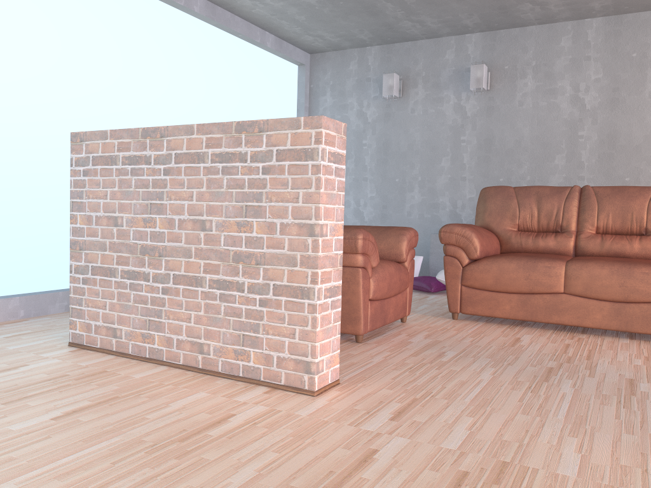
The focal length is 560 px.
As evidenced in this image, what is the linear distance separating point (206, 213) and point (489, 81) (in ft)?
12.7

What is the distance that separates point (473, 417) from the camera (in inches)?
77.4

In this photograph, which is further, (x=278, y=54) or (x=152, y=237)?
(x=278, y=54)

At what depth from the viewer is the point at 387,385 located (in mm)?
2306

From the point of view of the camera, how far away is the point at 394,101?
5.82 meters

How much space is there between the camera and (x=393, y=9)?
4841mm

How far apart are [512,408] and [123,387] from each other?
1473 mm

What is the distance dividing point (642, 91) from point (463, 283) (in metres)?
2.53

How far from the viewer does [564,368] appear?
2646 millimetres

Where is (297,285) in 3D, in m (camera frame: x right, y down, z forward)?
(-0.11, 0.16, 2.16)

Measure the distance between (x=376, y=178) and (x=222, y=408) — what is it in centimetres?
426

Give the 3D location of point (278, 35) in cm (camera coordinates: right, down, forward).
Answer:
(-47, -209, 564)

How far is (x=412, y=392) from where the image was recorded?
2.22 meters

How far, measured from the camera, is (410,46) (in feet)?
18.8

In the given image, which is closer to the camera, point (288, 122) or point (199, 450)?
point (199, 450)

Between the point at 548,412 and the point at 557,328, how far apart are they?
173cm

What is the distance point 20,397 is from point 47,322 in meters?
1.45

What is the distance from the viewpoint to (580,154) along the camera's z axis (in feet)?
16.4

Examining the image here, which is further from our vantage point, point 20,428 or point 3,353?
point 3,353

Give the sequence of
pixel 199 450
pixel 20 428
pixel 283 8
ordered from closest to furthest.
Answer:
pixel 199 450 → pixel 20 428 → pixel 283 8

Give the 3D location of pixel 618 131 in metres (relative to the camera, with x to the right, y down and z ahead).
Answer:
(2.52, -0.97, 4.85)

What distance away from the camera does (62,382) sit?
222cm

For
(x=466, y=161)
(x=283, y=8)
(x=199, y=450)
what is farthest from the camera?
(x=466, y=161)
